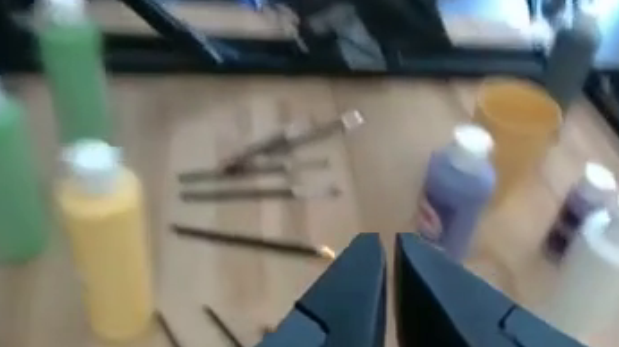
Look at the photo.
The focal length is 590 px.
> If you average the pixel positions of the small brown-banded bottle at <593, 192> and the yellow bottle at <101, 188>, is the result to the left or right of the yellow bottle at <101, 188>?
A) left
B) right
B
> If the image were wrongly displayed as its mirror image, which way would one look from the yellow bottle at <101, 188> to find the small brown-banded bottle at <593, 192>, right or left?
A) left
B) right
A
